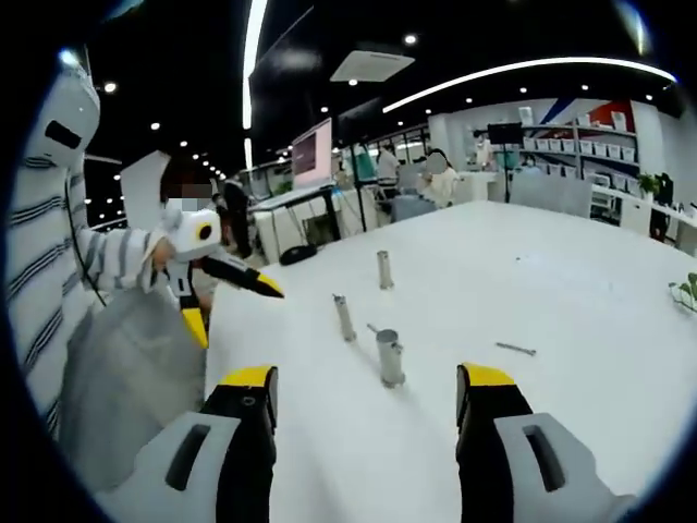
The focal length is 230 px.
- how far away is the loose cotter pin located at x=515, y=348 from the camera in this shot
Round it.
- ~0.21 m
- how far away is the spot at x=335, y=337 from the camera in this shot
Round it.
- ~0.30 m
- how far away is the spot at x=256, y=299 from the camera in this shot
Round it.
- ~0.45 m
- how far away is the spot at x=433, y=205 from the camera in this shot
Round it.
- ~2.05 m
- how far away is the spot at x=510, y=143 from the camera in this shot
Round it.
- ~2.65 m
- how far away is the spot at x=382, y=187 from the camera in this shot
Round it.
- ~3.25 m
